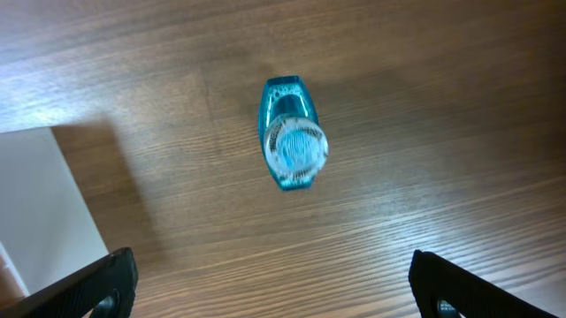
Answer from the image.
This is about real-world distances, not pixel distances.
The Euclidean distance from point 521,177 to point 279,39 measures 322 mm.
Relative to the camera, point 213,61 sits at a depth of 295 mm.
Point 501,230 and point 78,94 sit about 510 mm from each other.
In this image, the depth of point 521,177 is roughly 334 mm.
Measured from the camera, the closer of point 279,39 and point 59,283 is point 59,283.
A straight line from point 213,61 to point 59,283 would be 263 mm long.
